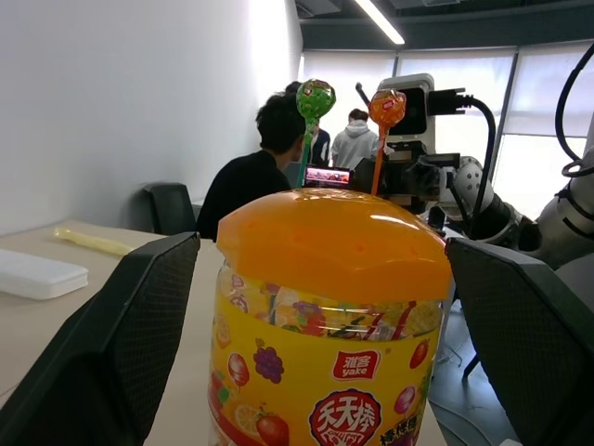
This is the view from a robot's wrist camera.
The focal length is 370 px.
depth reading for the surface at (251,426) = 12.8 cm.
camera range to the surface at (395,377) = 12.0 cm.
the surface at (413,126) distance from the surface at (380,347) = 22.2 cm.
